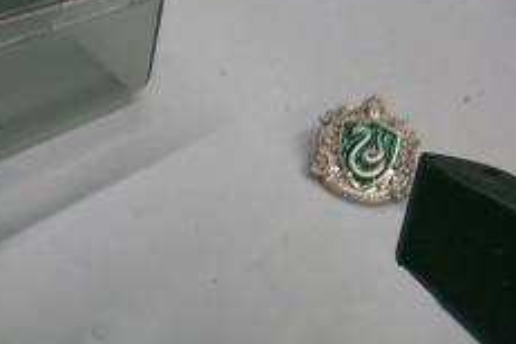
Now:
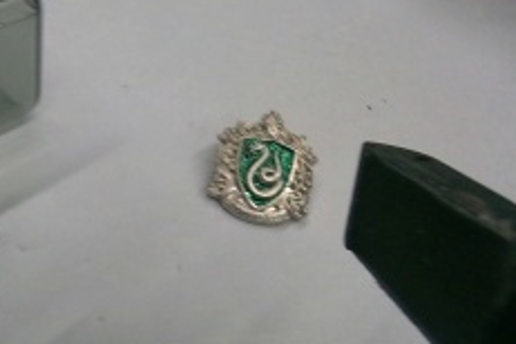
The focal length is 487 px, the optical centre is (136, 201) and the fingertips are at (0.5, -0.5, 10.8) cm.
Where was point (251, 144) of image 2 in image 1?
[353, 126]
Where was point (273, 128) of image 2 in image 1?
[375, 112]
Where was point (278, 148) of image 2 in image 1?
[380, 131]
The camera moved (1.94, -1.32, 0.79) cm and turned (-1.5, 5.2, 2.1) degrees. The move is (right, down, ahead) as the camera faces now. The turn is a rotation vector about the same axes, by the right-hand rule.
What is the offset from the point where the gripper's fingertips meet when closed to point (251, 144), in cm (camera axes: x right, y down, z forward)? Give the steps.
In image 1: (353, 126)
Lens distortion: small
Without the rotation = (353, 126) rotated by (1.5, -5.2, -2.1) degrees = (300, 109)
Disparity in x = 300 − 251 = 49 px
Pixels from centre = 300 − 136 = 164 px
Depth = (focal length × move right − pixels from centre × move ahead) ÷ disparity = (487 × 1.94 − 164 × 0.79) ÷ 49 = (944.78 − 129.56) ÷ 49 = 815.22 ÷ 49 = 16.6 cm
Right of the camera = (x − centre x) × depth ÷ focal length = (251 − 136) × 16.6 ÷ 487 = 3.9 cm
Down from the camera = (y − centre y) × depth ÷ focal length = (144 − 201) × 16.6 ÷ 487 = -1.9 cm
From the fingertips = (right, down, depth) − fingertips = (3.9, -1.9, 16.6) − (0.5, -0.5, 10.8) = (3.4, -1.4, 5.8) cm
Is that point where the fingertips would close? no
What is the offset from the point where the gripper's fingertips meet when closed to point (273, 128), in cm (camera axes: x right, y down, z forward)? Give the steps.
In image 1: (375, 112)
Lens distortion: small
Without the rotation = (375, 112) rotated by (1.5, -5.2, -2.1) degrees = (320, 95)
Disparity in x = 320 − 273 = 47 px
Pixels from centre = 320 − 136 = 184 px
Depth = (focal length × move right − pixels from centre × move ahead) ÷ disparity = (487 × 1.94 − 184 × 0.79) ÷ 47 = (944.78 − 145.36) ÷ 47 = 799.42 ÷ 47 = 17.0 cm
Right of the camera = (x − centre x) × depth ÷ focal length = (273 − 136) × 17.0 ÷ 487 = 4.8 cm
Down from the camera = (y − centre y) × depth ÷ focal length = (128 − 201) × 17.0 ÷ 487 = -2.5 cm
From the fingertips = (right, down, depth) − fingertips = (4.8, -2.5, 17.0) − (0.5, -0.5, 10.8) = (4.3, -2.0, 6.2) cm
Is that point where the fingertips would close? no
